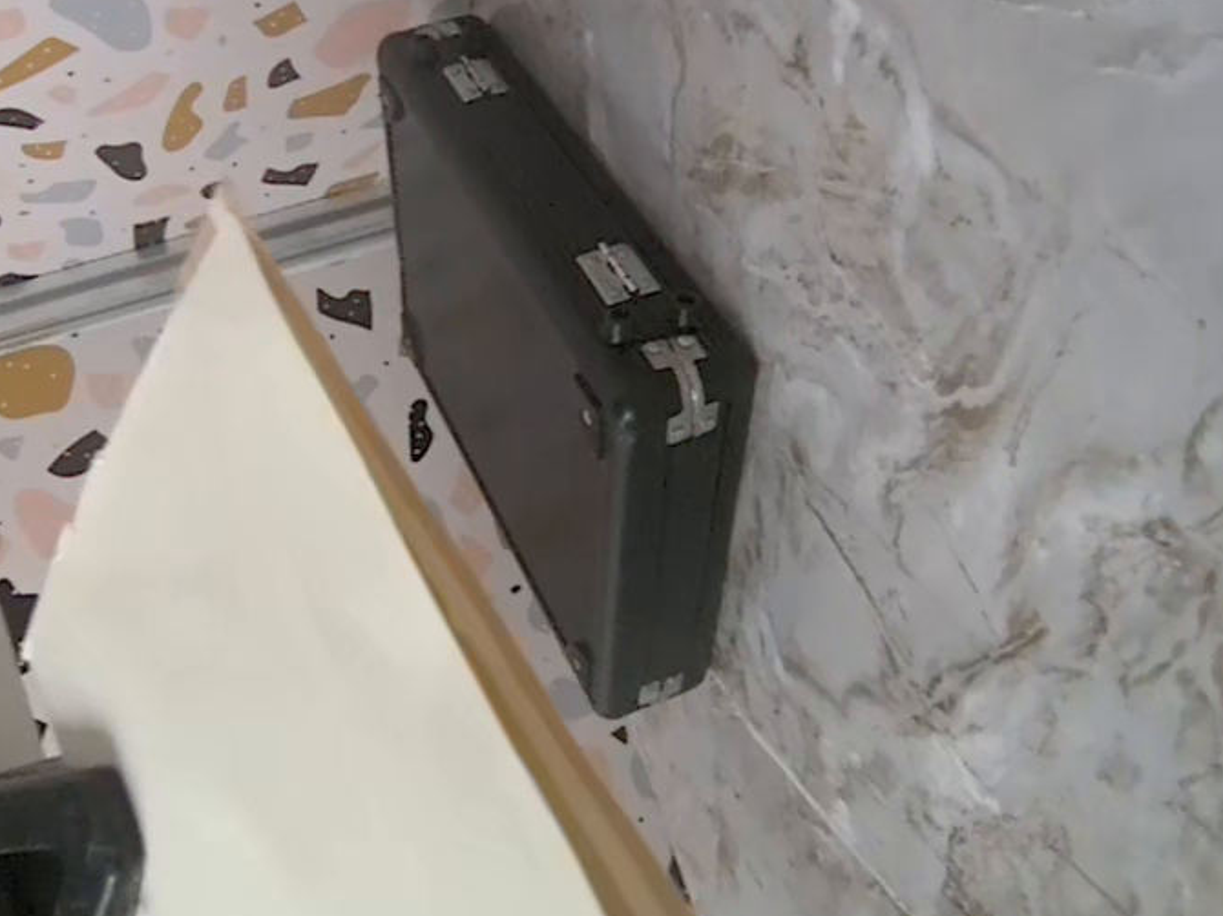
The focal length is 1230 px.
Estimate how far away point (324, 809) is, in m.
0.14
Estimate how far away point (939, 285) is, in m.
0.36
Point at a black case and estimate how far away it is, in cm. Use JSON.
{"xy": [586, 365], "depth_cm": 48.3}
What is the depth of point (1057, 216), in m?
0.31
